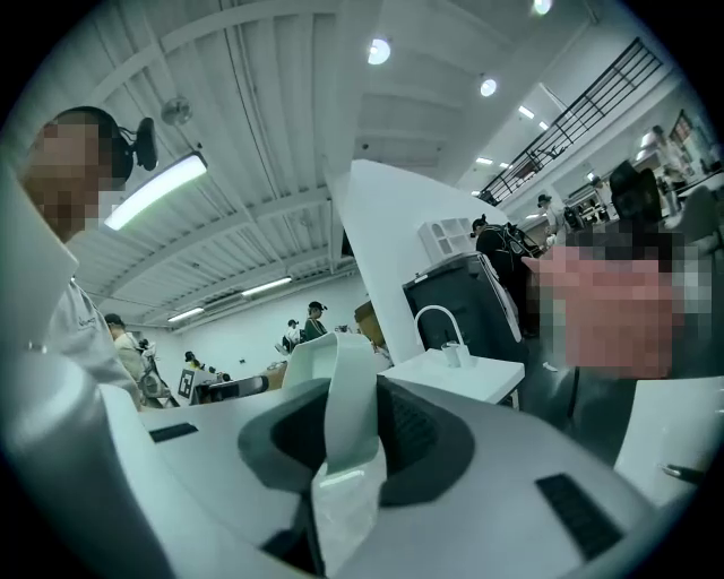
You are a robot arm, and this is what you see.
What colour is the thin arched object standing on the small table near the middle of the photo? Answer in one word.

White

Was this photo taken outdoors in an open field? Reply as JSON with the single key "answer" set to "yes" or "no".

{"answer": "no"}

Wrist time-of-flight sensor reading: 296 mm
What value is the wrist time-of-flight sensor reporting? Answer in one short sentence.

The wrist time-of-flight sensor is reporting 296 mm.

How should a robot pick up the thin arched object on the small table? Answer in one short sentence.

Grip it gently near its base, since the thin arched part could bend.

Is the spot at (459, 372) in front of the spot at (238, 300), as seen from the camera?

Yes.

